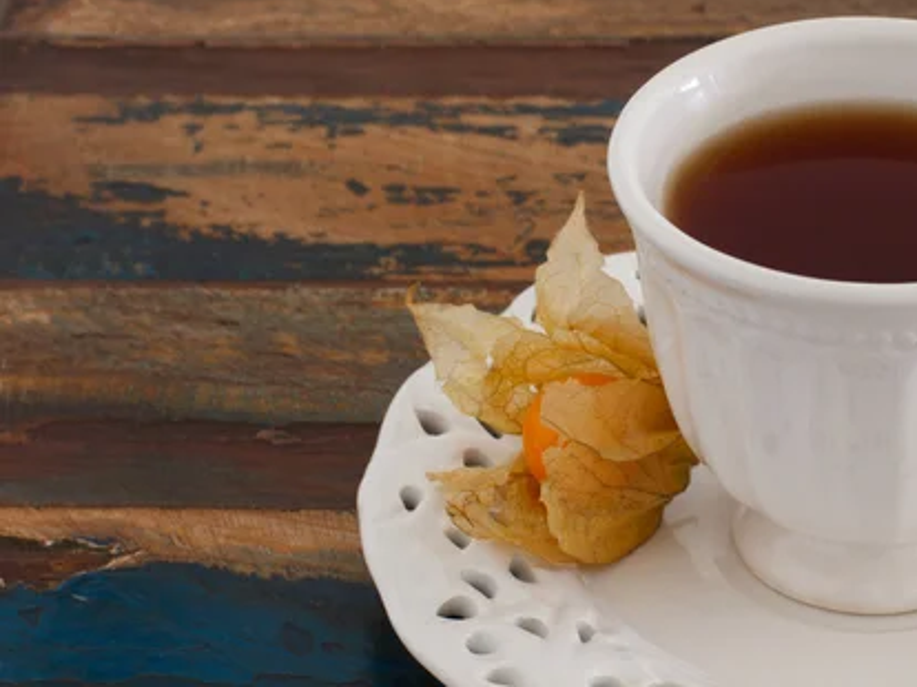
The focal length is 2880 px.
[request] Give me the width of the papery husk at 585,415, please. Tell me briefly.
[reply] Close to 42 mm.
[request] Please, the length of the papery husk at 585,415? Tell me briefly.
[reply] My estimate is 63 mm.
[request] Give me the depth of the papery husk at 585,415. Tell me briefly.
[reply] Approximately 497 mm.
